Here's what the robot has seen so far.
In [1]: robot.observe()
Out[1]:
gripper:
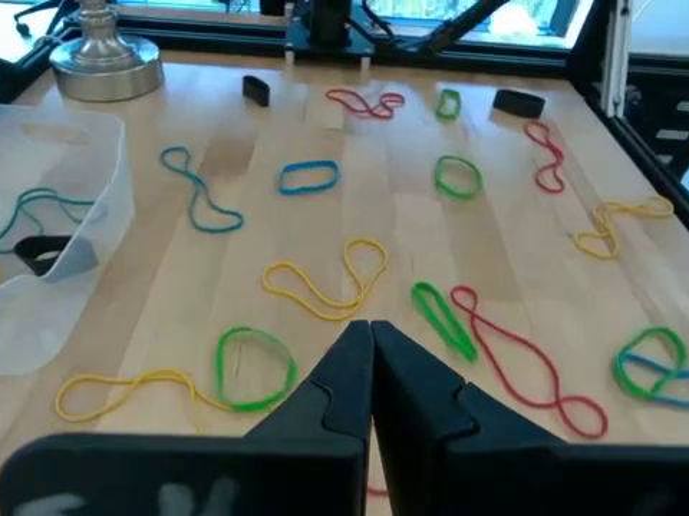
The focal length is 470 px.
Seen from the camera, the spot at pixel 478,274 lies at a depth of 38.1 centimeters.
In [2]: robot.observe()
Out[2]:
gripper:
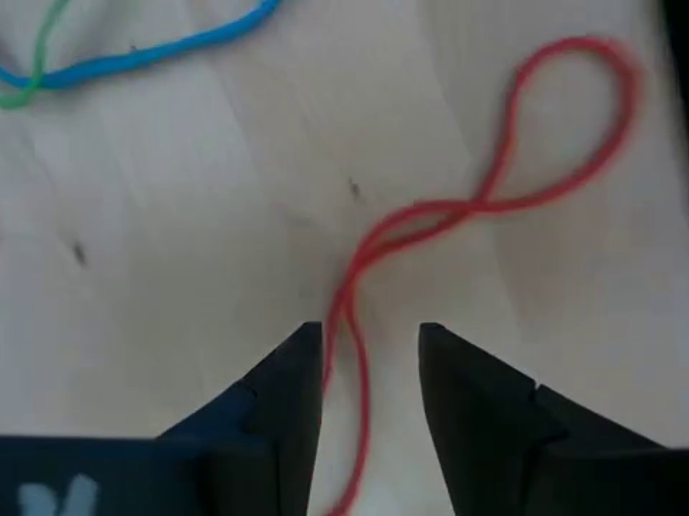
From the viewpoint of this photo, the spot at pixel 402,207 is 11.2 centimeters away.
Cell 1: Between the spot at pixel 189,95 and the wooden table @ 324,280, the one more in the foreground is the wooden table @ 324,280.
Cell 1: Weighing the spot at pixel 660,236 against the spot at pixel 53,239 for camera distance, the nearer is the spot at pixel 53,239.
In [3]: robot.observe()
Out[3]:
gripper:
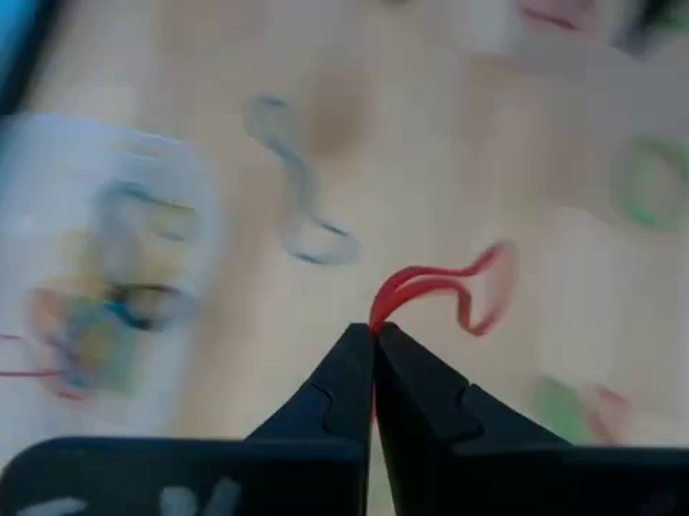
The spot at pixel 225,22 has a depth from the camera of 38.8 centimeters.
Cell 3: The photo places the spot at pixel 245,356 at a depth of 31.7 centimeters.
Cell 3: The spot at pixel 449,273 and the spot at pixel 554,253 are 7.2 centimeters apart.
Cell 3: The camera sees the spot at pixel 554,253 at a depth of 32.6 centimeters.
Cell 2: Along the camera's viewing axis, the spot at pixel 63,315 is 11.4 centimeters out.
